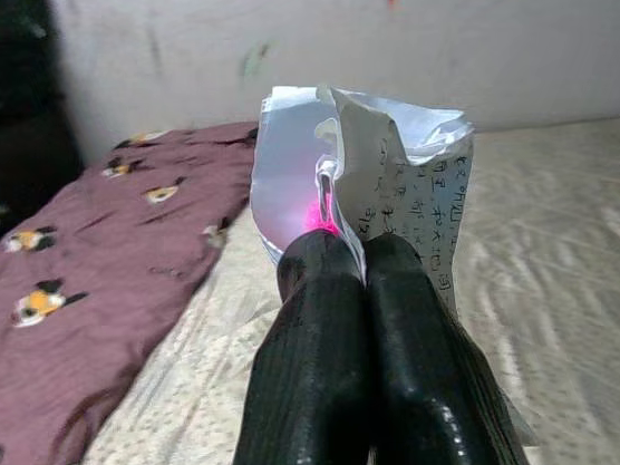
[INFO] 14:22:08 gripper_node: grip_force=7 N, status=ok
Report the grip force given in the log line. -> 7 N
Check if the spot at pixel 359,124 is closer to camera than the spot at pixel 473,265. Write 1 for yes and 0 for no. -> 1
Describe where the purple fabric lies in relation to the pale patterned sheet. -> The purple fabric is to the left of the exposed part of the pale sheet.
distance from camera to the spot at pixel 388,174? Reply in plain English. -> 11.8 cm from the camera.
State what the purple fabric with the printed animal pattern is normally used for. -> It looks like bedding, which is normally used to cover a bed or keep someone warm.
What's the camera depth reading for the spot at pixel 408,288? Reply in plain English. -> 7.3 cm from the camera.
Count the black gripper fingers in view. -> Two.
